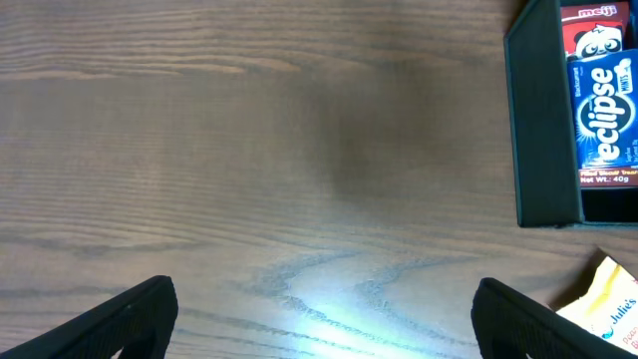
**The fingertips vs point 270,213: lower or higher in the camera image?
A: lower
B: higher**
A

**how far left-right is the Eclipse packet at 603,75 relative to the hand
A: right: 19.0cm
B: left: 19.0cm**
A

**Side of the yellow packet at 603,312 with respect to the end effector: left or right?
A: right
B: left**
A

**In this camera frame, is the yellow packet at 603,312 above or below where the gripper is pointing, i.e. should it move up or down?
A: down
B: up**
A

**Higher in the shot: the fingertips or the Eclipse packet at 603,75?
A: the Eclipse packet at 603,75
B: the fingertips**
A

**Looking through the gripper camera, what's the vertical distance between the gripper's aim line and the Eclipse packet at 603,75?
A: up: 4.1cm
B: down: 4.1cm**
A

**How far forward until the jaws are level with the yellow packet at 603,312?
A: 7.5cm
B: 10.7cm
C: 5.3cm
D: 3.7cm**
B

